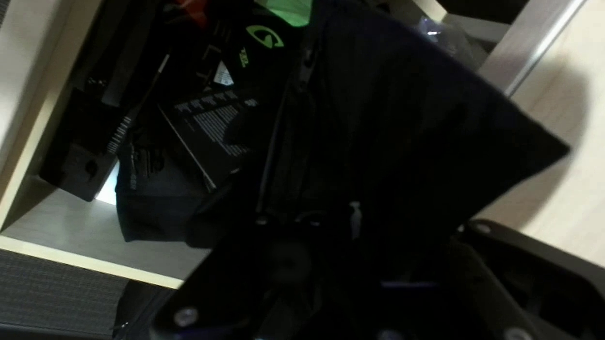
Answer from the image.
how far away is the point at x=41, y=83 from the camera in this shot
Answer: 8.8 in
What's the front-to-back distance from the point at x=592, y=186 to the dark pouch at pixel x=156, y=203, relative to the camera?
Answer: 4.6 in
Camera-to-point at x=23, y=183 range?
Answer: 10.3 in
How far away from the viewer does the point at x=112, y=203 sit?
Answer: 14.1 in
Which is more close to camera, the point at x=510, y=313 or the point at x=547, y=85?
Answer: the point at x=510, y=313
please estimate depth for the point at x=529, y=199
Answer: 8.4 in
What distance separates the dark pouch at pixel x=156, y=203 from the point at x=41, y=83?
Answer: 5.9 in
